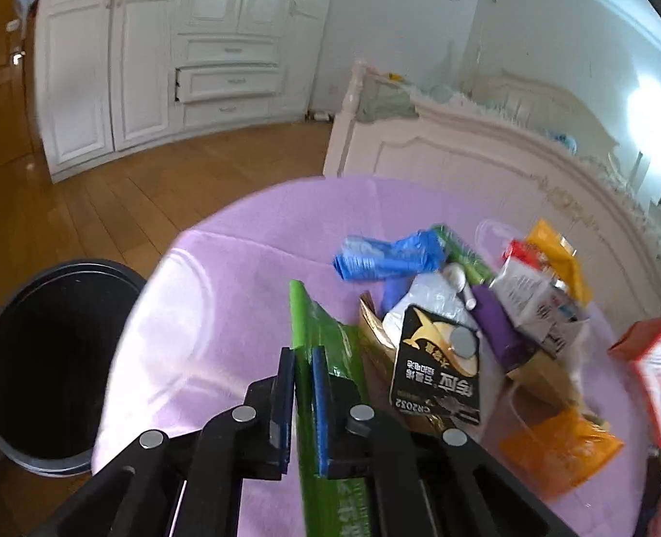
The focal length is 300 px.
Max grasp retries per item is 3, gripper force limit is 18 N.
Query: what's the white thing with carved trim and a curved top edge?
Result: It's the end board of a bed.
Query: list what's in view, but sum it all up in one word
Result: Clutter
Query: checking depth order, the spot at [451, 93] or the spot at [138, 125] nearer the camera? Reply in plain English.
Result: Pretty sure it's the spot at [451, 93].
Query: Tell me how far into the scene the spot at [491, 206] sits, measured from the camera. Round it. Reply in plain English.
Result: That's 39 inches.
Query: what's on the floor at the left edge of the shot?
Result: a black open-top bin
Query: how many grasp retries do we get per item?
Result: 3 retries
